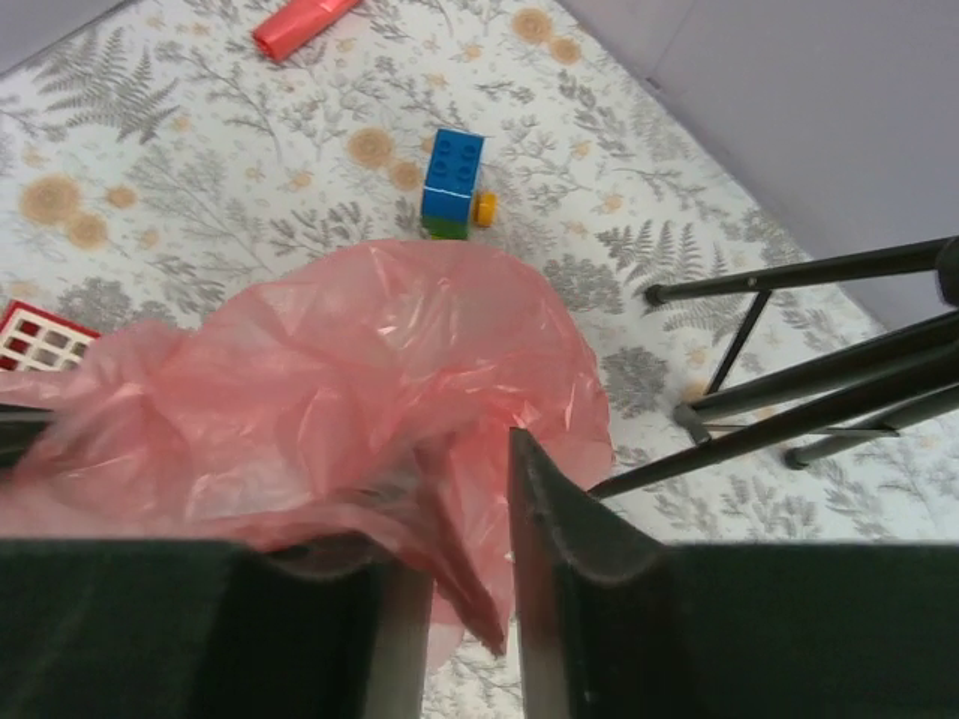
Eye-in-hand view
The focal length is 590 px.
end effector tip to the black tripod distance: 18 cm
